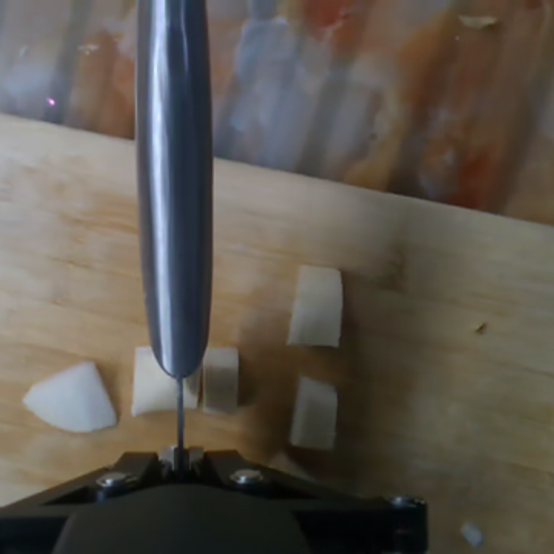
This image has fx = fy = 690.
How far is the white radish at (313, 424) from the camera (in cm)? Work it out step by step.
Physical span ≈ 2.7 cm
Endpoints: (311, 448), (319, 382)
Apparent span = √((319 − 311)² + (448 − 382)²) = 66 px
Distance = focal length × physical span / apparent span = 690 × 2.7 / 66 = 28.2 cm
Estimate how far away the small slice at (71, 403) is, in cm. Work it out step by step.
Physical span ≈ 3.3 cm
Endpoints: (40, 416), (104, 391)
Apparent span = √((104 − 40)² + (416 − 391)²) = 69 px
Distance = focal length × physical span / apparent span = 690 × 3.3 / 69 = 33.0 cm
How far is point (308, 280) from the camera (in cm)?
28.3
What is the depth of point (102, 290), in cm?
30.9
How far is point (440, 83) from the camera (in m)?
0.30
